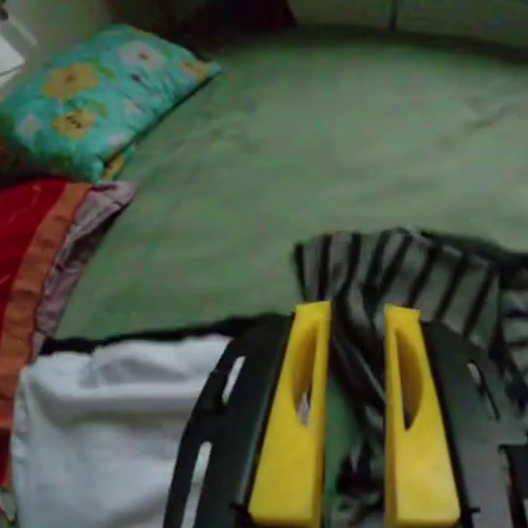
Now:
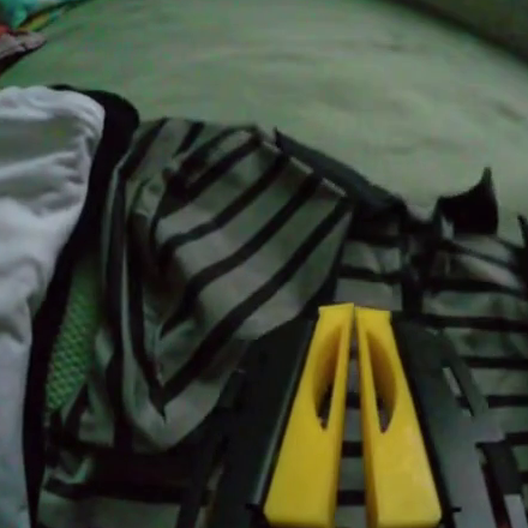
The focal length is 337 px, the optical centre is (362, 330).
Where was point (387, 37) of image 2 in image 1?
[469, 111]
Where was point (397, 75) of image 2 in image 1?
[500, 167]
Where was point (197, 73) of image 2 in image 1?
[327, 229]
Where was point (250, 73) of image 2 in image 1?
[377, 218]
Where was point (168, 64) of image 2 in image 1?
[292, 218]
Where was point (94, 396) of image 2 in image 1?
out of view
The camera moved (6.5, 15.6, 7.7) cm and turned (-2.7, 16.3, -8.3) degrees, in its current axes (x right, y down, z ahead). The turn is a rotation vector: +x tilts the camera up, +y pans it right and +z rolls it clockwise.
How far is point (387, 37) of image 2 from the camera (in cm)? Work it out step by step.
In image 1: (469, 111)
Lens distortion: too large to triangulate
Estimated depth ~ 56.3 cm
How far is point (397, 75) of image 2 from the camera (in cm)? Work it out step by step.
In image 1: (500, 167)
Lens distortion: too large to triangulate
Estimated depth ~ 48.1 cm
